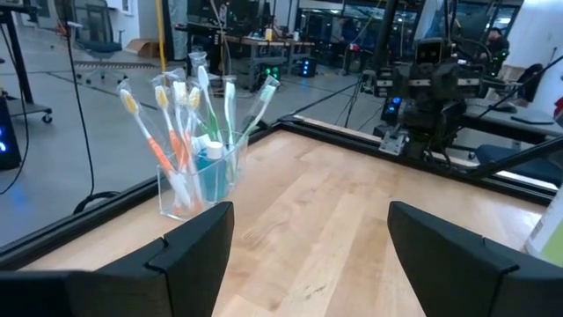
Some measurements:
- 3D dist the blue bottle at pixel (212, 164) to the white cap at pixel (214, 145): 3 cm
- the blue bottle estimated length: 9 cm
